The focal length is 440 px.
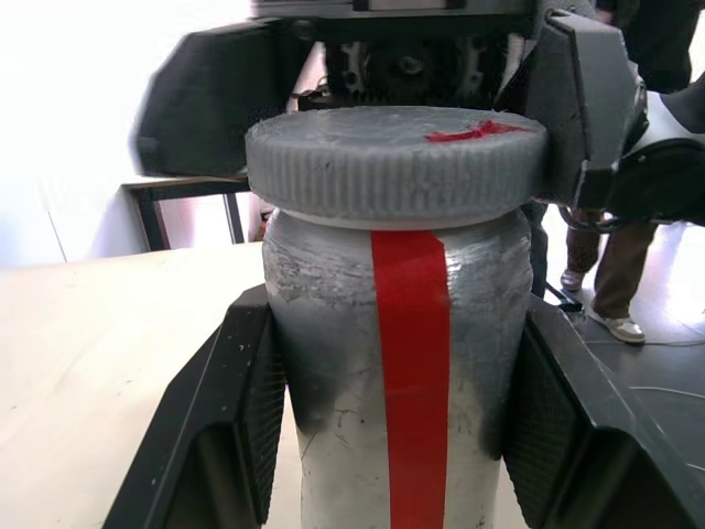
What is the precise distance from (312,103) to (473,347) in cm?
8.4

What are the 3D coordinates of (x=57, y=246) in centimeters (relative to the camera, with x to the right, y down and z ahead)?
(-61.8, -4.0, 89.7)

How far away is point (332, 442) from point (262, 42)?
86mm

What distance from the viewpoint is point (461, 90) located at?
110 millimetres

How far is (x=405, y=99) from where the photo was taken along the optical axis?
115 millimetres

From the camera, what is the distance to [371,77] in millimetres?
111

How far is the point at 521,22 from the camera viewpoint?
3.79 inches

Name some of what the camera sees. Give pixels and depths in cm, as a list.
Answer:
- ribbed grey lid (386, 164): 5.5 cm
- silvery-grey jar (410, 364): 6.4 cm

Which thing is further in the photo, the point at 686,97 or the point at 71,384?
the point at 71,384

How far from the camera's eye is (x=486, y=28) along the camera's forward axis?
9.6 centimetres

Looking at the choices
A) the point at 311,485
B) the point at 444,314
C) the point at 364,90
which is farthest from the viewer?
the point at 364,90

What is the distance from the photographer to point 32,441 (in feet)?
0.985

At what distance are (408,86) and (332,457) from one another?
9.0 centimetres

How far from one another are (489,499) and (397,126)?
2.85 inches

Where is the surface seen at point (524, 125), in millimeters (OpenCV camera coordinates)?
(27, -22, 67)

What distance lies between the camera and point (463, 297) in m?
0.061

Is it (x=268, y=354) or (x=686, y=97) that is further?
(x=686, y=97)

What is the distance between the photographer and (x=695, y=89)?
24.2 centimetres
